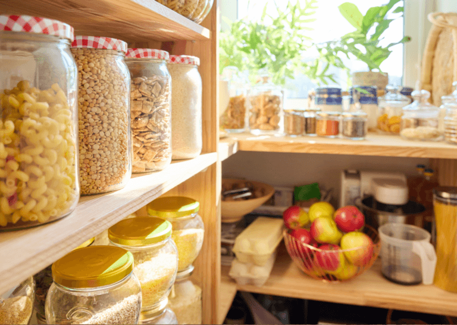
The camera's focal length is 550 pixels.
If I'm looking through this camera, how far away is the jar filled with yellow grain near [149, 258] in metres?
0.972
Please tell me the depth of the point at [332, 163] as seen from the camera. In metres, please.
1.966
how far away is the point at [285, 53] from the camera in this shot
In metres, please.
1.780
